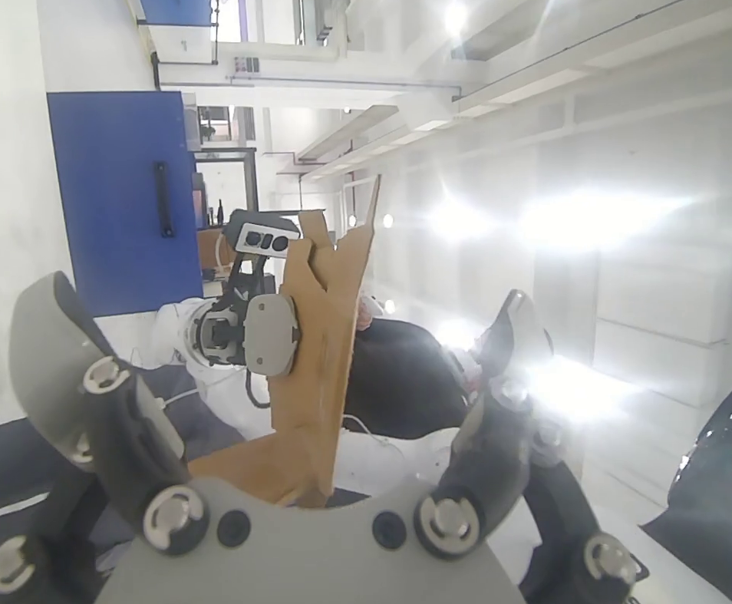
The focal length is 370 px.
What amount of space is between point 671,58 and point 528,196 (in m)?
2.187

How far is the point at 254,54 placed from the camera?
5.086m

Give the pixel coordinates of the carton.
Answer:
[321,361]

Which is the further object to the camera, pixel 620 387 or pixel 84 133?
pixel 620 387

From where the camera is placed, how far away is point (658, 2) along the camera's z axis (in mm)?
3278

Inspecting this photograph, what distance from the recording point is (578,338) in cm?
525.8

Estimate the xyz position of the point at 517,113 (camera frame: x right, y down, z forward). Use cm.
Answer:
(217.7, -270.3, 533.9)

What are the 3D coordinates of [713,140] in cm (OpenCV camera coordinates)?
(325.9, -150.3, 352.1)

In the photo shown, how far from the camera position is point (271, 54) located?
5138 mm

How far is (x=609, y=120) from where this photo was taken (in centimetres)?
434.6

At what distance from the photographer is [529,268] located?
5657mm

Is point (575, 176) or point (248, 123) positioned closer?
point (575, 176)

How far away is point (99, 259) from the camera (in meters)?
0.569

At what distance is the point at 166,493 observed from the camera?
0.196 ft

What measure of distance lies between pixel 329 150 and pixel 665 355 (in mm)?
6262

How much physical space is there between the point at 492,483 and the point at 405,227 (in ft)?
24.144

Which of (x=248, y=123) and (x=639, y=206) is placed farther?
(x=248, y=123)

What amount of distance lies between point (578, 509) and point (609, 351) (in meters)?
5.718
